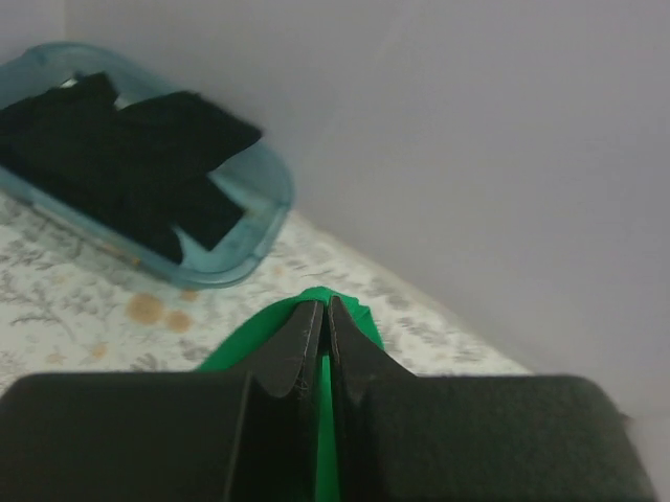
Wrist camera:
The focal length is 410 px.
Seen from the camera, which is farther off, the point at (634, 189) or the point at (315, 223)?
the point at (315, 223)
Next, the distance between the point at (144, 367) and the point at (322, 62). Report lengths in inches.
16.0 inches
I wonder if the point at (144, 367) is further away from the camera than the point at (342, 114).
nope
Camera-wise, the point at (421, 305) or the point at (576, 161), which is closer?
the point at (576, 161)
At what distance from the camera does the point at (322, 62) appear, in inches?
19.2 inches
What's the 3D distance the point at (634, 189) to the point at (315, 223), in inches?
17.0 inches
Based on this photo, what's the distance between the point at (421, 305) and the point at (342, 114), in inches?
13.5 inches
